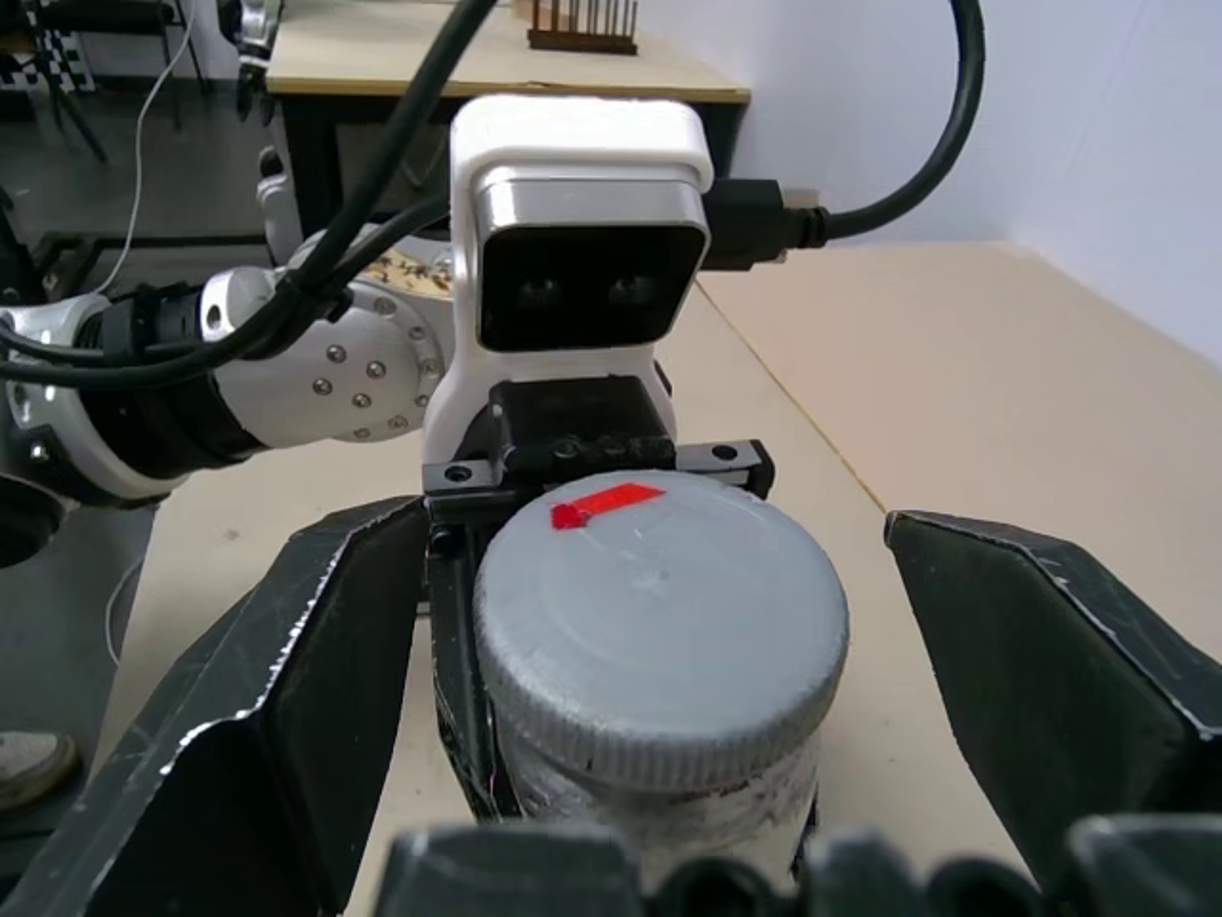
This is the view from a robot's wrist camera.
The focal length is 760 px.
In this image, is the round grey ribbed screw lid at 659,621 narrower than 92 mm? Answer: yes
